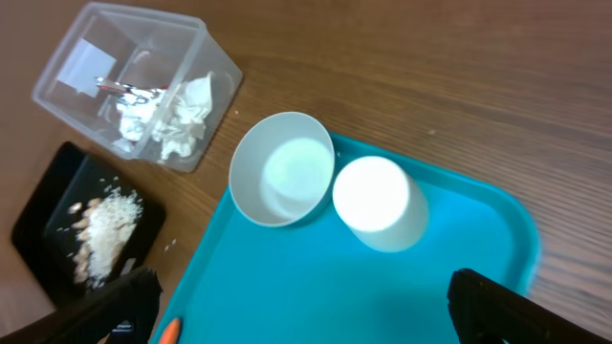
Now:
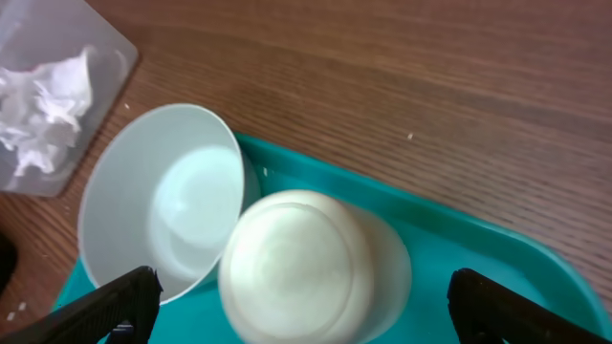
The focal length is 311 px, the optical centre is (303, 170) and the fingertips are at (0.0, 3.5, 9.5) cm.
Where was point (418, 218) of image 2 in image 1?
[435, 180]
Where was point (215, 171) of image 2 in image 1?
[307, 153]
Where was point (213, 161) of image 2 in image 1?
[305, 147]
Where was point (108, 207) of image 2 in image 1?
[241, 175]
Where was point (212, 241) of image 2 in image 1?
[306, 196]
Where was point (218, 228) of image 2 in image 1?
[310, 188]
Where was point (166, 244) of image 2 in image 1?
[273, 199]
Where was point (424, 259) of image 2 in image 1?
[438, 205]
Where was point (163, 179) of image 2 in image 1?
[269, 159]
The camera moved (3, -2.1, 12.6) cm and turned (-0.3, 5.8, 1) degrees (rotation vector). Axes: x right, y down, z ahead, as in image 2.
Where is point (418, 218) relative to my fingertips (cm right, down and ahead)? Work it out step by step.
Match in image 1: (435, 180)
Lens distortion: small
Corrected for the turn = (435, 180) rotated by (0.3, -5.8, -1) degrees = (399, 176)
Disparity in y = 176 - 218 = -42 px
Pixels from centre = 176 - 170 = 6 px
Depth = (focal length * move down - pixels from centre * move ahead) / disparity = (311 * (-2.1) - 6 * 12.6) / (-42) = (-653.1 - 75.6) / (-42) = -728.7 / (-42) = 17.4 cm
Right of the camera = (x - centre x) * depth / focal length = (418 - 303) * 17.4 / 311 = 6.4 cm
Down from the camera = (y - centre y) * depth / focal length = (218 - 170) * 17.4 / 311 = 2.7 cm
Offset = (right, down, depth) - fingertips = (6.4, 2.7, 17.4) - (0.0, 3.5, 9.5) = (6.4, -0.8, 7.9) cm
Would closing now pinch that exact spot? no
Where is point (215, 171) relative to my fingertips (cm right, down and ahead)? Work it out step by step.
Match in image 1: (307, 153)
Lens distortion: small
Corrected for the turn = (307, 153) rotated by (0.3, -5.8, -1) degrees = (275, 152)
Disparity in x = 275 - 215 = 60 px
Pixels from centre = 275 - 303 = -28 px
Depth = (focal length * move right - pixels from centre * move ahead) / disparity = (311 * 3 - (-28) * 12.6) / 60 = (933 - (-352.8)) / 60 = 1285.8 / 60 = 21.4 cm
Right of the camera = (x - centre x) * depth / focal length = (215 - 303) * 21.4 / 311 = -6.1 cm
Down from the camera = (y - centre y) * depth / focal length = (171 - 170) * 21.4 / 311 = 0.1 cm
Offset = (right, down, depth) - fingertips = (-6.1, 0.1, 21.4) - (0.0, 3.5, 9.5) = (-6.1, -3.4, 11.9) cm
Would closing now pinch that exact spot? no
